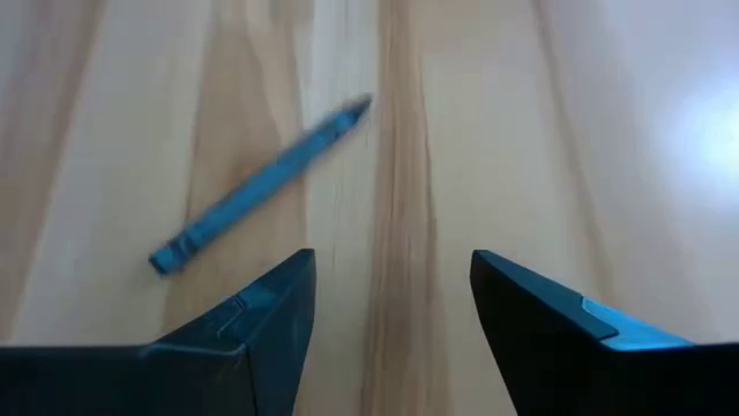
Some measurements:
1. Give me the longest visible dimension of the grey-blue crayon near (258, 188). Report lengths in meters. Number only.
0.085
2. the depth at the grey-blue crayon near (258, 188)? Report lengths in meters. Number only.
0.116
